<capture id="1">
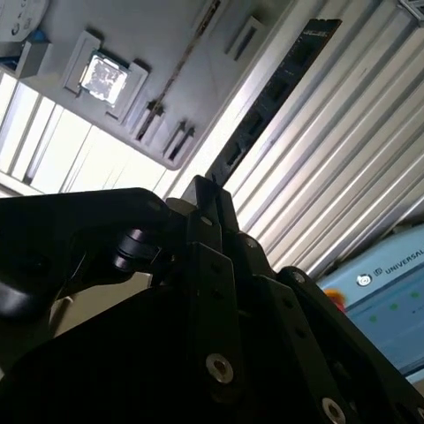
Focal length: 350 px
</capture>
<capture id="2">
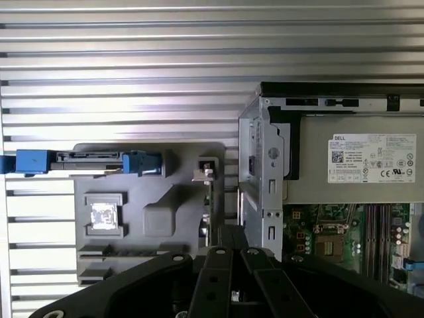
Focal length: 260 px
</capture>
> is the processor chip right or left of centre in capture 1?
Left.
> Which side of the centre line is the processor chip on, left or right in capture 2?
Left.
